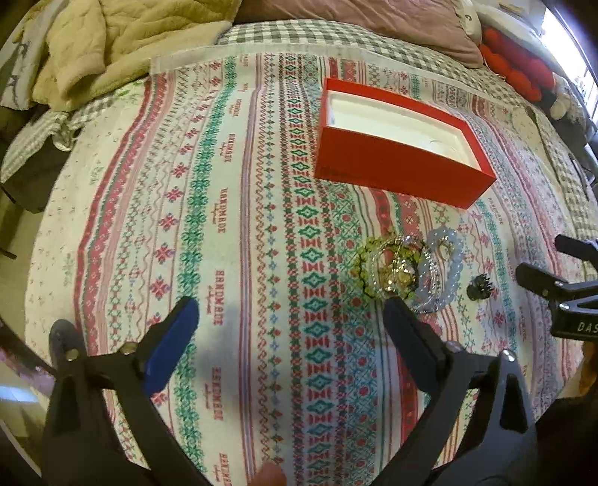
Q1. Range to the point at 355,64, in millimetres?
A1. 279mm

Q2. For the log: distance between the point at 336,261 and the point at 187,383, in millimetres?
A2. 139mm

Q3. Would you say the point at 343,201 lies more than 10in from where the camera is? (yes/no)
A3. no

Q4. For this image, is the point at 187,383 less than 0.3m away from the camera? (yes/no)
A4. yes

